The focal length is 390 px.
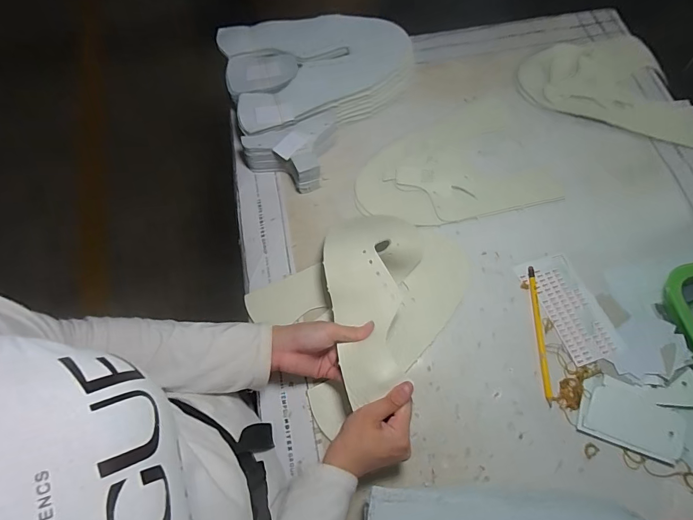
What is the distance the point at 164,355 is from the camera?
39.6 centimetres

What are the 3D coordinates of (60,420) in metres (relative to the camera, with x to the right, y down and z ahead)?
(-0.135, 0.076, 0.186)

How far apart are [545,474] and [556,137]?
0.481 meters

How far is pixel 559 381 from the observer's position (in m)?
0.462

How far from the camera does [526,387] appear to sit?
0.466 meters

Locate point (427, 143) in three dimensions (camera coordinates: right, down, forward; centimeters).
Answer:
(12.7, -18.1, 60.0)

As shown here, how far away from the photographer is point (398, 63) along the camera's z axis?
60.3 centimetres

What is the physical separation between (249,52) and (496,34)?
1.414 feet

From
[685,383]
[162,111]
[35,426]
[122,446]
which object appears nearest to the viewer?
[35,426]

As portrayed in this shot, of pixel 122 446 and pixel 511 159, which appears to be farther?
pixel 511 159

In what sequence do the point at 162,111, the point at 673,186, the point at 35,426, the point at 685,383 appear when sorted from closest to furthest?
the point at 35,426, the point at 685,383, the point at 673,186, the point at 162,111

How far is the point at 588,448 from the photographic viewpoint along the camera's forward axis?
0.434 meters

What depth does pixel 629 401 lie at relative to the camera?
439 millimetres

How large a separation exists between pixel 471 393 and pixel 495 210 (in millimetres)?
264

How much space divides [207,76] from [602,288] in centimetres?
188.1

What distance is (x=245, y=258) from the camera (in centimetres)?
54.9

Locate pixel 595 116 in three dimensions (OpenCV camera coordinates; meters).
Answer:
(0.399, -0.229, 0.611)

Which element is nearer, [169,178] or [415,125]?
[415,125]

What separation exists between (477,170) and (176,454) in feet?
1.730

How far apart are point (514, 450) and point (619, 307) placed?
230 millimetres

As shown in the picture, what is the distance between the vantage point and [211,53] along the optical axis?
1800 millimetres

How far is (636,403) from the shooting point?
43.7 cm

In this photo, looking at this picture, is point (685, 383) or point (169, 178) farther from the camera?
point (169, 178)
